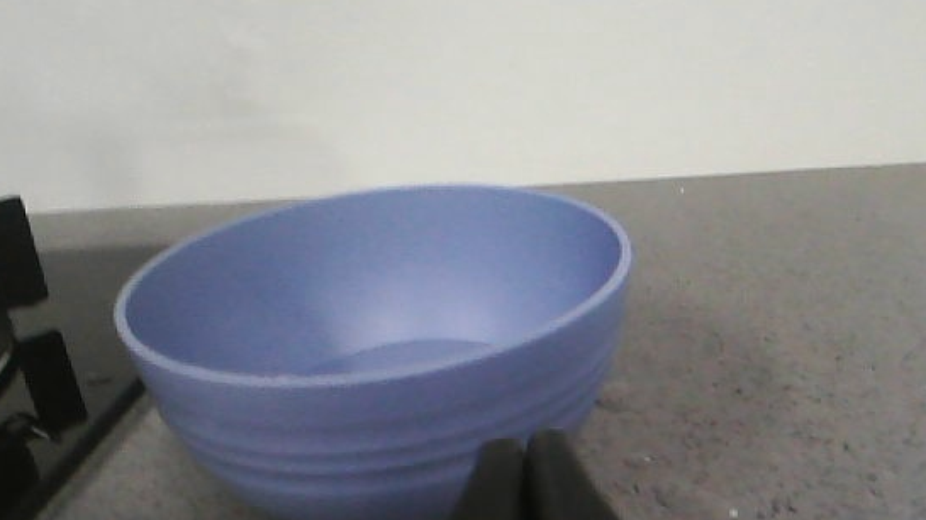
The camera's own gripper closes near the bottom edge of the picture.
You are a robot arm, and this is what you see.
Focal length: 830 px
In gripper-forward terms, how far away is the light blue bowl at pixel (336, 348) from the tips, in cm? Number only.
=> 18.9
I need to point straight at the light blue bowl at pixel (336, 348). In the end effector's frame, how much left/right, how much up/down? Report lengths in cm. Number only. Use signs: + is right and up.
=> [-7.1, -6.8]
